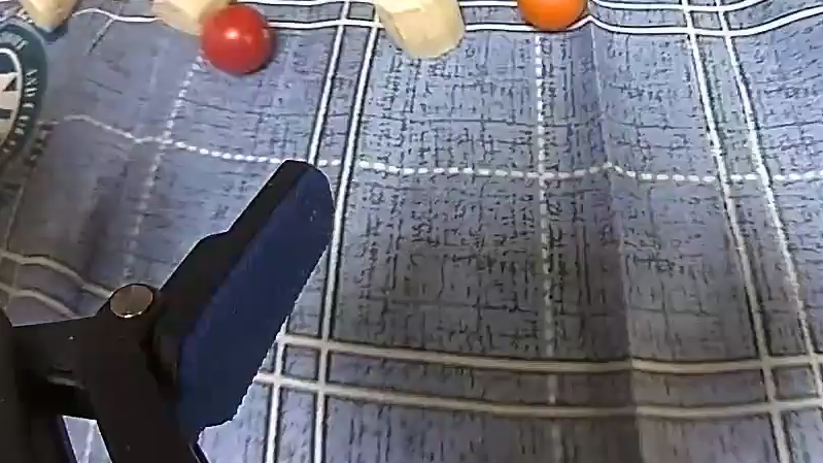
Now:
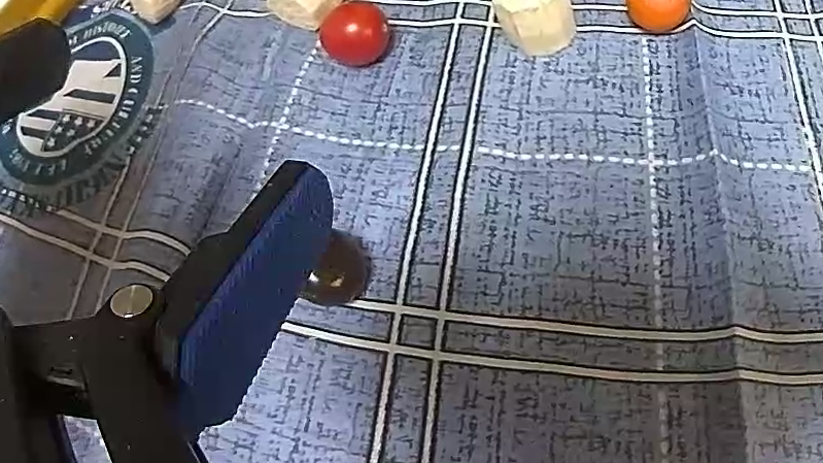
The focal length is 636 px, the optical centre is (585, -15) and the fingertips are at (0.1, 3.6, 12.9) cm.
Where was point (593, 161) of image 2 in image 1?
[479, 175]
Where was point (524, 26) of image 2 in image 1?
[406, 28]
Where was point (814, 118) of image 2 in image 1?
[721, 122]
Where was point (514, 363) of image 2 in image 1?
[399, 397]
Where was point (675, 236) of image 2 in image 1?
[566, 258]
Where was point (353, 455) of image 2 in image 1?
out of view
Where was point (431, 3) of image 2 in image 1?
[316, 3]
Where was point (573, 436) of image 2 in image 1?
out of view
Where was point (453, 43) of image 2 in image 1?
[337, 47]
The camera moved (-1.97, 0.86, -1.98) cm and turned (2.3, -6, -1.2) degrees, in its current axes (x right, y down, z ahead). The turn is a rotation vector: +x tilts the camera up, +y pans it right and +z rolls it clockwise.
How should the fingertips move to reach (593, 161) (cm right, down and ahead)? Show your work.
Same point in image 1: (479, 175)
Lens distortion: too large to triangulate
Depth ≈ 23.6 cm
Right of the camera ≈ 0.3 cm
Down from the camera ≈ 6.7 cm
From the fingertips = (right, down, depth) − fingertips = (0.3, 6.7, 23.6) − (0.1, 3.6, 12.9) = (0.2, 3.1, 10.7) cm
Between the fingers? no
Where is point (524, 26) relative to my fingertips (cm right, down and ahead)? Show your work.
Same point in image 1: (406, 28)
Lens distortion: too large to triangulate
Depth ≈ 26.9 cm
Right of the camera = (x − centre x) × depth / focal length = (524 − 585) × 26.9 / 636 = -2.6 cm
Down from the camera = (y − centre y) × depth / focal length = (26 − (-15)) × 26.9 / 636 = 1.7 cm
From the fingertips = (right, down, depth) − fingertips = (-2.6, 1.7, 26.9) − (0.1, 3.6, 12.9) = (-2.7, -1.9, 14.0) cm
Between the fingers? no
